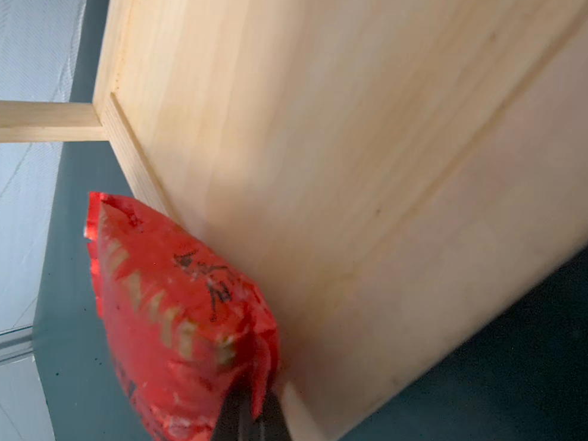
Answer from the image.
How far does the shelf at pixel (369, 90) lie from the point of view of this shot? 0.090 m
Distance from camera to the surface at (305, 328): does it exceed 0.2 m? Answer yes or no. no
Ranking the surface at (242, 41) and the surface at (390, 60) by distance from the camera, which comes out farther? the surface at (242, 41)
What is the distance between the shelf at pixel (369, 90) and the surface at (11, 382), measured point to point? 0.627 m
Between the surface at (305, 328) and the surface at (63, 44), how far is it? 0.292 m
